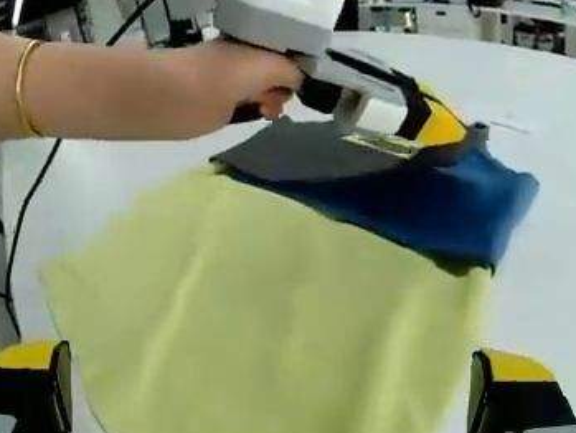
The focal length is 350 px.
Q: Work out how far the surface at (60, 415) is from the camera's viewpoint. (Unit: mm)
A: I'd estimate 67mm.
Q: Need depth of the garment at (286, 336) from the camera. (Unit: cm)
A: Estimated at 21.6cm.
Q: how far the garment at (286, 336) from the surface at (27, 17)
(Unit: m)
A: The distance is about 5.786m.
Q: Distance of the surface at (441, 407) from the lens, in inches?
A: The surface at (441, 407) sits about 6.1in away.
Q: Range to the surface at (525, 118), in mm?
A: That's 404mm.
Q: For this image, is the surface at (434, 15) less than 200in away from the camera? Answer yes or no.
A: yes
